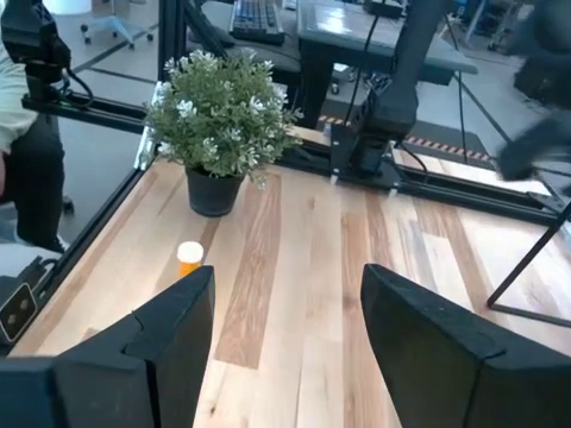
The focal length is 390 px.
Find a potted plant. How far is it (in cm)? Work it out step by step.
Pixel: (218, 120)
Edges: (163, 158), (277, 88)
Size in the image = √((277 - 163)² + (158 - 88)²) = 134 px
True size ≈ 16.5 cm
Depth = focal length × true size / size in the image = 390 × 16.5 / 134 = 48.0 cm
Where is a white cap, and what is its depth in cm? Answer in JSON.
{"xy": [189, 250], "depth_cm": 41.7}
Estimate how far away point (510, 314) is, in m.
0.50
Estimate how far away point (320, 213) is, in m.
0.61
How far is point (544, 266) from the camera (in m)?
0.59
